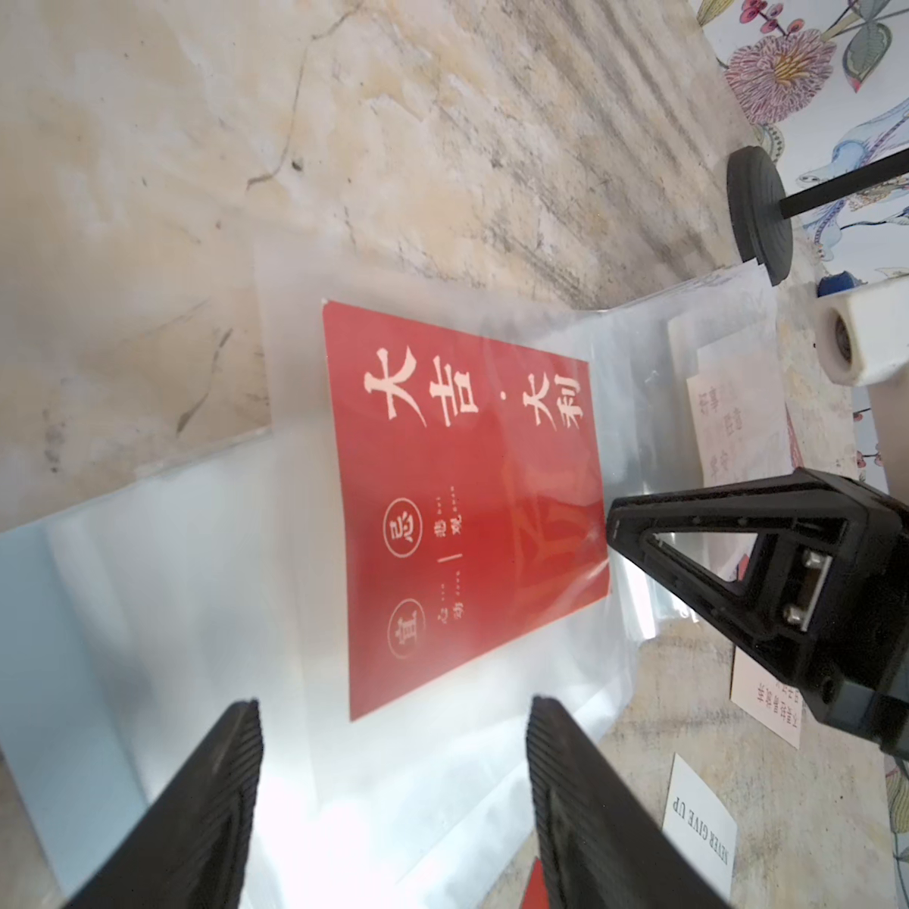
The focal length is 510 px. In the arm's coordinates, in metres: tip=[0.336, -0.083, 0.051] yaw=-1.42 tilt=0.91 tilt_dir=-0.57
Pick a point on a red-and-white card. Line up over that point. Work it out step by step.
Red-and-white card: at (463, 414)
Spot straight below the gripper: (287, 682)
Gap right in the image ≈ 0.054 m
Gap up in the image ≈ 0.069 m
Image right, in the arm's axes = (cos(yaw), sin(yaw)) = (cos(-1.42), sin(-1.42)) = (0.150, -0.989)
Image up, in the arm's axes = (-sin(yaw), cos(yaw)) = (0.989, 0.150)
Move = gap right × image right + gap up × image up = 0.054 × (0.150, -0.989) + 0.069 × (0.989, 0.150) = (0.076, -0.043) m
New position = tip + move = (0.336, -0.083) + (0.076, -0.043) = (0.412, -0.126) m
Distance to move = √(0.076² + (-0.043)²) = 0.087 m
Already lined up (within 0.02 m)? 0.087 ≥ 0.02, so no
